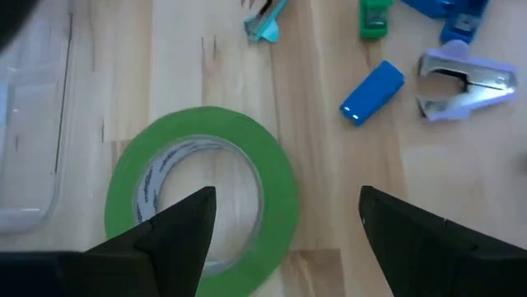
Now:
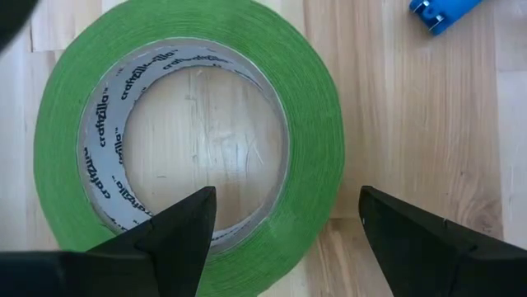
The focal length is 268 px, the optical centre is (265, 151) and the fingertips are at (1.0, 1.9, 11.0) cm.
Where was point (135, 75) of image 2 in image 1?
[169, 156]
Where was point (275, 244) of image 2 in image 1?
[256, 263]
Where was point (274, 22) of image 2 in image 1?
[252, 125]
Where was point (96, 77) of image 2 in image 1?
[147, 159]
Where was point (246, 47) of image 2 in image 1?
[236, 139]
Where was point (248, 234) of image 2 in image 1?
[237, 258]
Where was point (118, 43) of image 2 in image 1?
[161, 138]
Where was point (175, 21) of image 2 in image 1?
[195, 125]
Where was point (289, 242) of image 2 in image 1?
[265, 261]
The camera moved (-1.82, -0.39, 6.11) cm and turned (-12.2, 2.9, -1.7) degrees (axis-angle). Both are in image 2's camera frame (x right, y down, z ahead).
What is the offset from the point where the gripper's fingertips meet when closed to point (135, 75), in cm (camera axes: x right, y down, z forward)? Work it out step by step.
In image 1: (169, 156)
Lens distortion: small
Corrected for the turn = (169, 156) rotated by (12.2, -2.9, 1.7) degrees = (152, 95)
Parallax in y = 95 − 75 = 20 px
Pixels from centre = 95 − 151 = -56 px
Depth = (focal length × move down − pixels from centre × move ahead) / parallax = (268 × (-0.39) − (-56) × 6.11) / 20 = (-104.52 − (-342.16)) / 20 = 237.64 / 20 = 11.9 cm
Right of the camera = (x − centre x) × depth / focal length = (135 − 265) × 11.9 / 268 = -5.8 cm
Down from the camera = (y − centre y) × depth / focal length = (75 − 151) × 11.9 / 268 = -3.4 cm
From the fingertips = (right, down, depth) − fingertips = (-5.8, -3.4, 11.9) − (1.0, 1.9, 11.0) = (-6.8, -5.3, 0.9) cm
Between the fingers? no
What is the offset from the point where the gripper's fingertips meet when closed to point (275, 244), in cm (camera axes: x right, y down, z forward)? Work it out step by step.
In image 1: (256, 263)
Lens distortion: small
Corrected for the turn = (256, 263) rotated by (12.2, -2.9, 1.7) degrees = (241, 200)
Parallax in y = 200 − 244 = -44 px
Pixels from centre = 200 − 151 = 49 px
Depth = (focal length × move down − pixels from centre × move ahead) / parallax = (268 × (-0.39) − 49 × 6.11) / (-44) = (-104.52 − 299.39) / (-44) = -403.91 / (-44) = 9.2 cm
Right of the camera = (x − centre x) × depth / focal length = (275 − 265) × 9.2 / 268 = 0.3 cm
Down from the camera = (y − centre y) × depth / focal length = (244 − 151) × 9.2 / 268 = 3.2 cm
From the fingertips = (right, down, depth) − fingertips = (0.3, 3.2, 9.2) − (1.0, 1.9, 11.0) = (-0.7, 1.3, -1.8) cm
Between the fingers? yes
